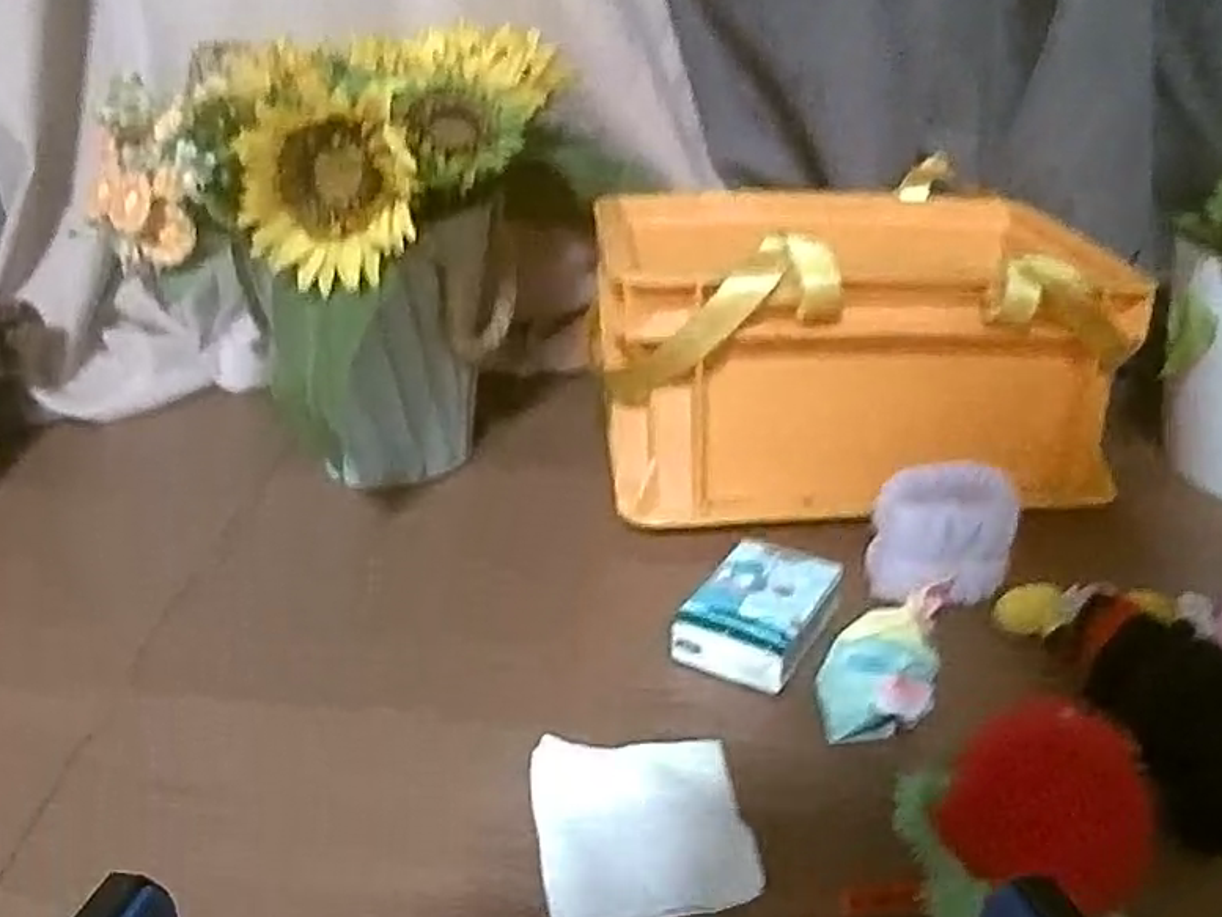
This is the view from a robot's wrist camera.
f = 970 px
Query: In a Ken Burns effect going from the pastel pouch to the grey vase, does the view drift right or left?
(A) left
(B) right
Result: A
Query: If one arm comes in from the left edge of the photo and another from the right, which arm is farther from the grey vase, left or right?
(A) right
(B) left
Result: A
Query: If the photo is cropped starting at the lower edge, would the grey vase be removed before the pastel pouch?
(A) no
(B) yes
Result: A
